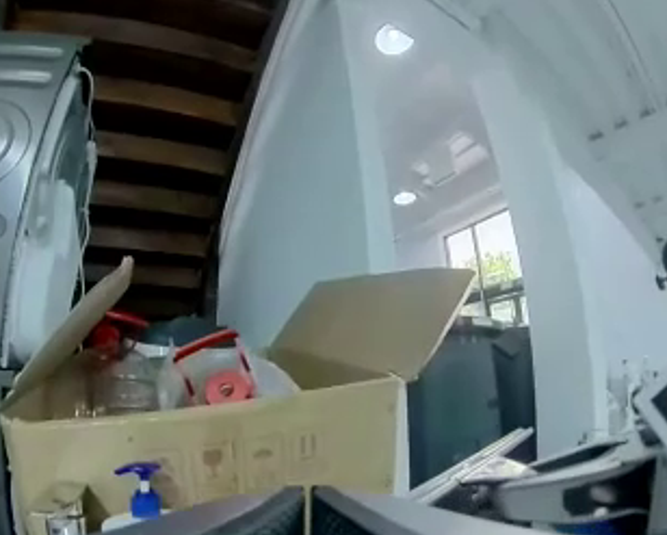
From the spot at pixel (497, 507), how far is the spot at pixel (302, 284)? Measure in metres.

1.011 m

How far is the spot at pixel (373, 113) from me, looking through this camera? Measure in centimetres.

104.9 cm

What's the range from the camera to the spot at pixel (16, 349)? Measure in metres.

0.439 m

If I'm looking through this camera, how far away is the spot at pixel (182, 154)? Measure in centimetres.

163.7 cm

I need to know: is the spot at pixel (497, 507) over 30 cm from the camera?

nope

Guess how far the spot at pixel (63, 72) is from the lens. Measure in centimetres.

60.4 cm

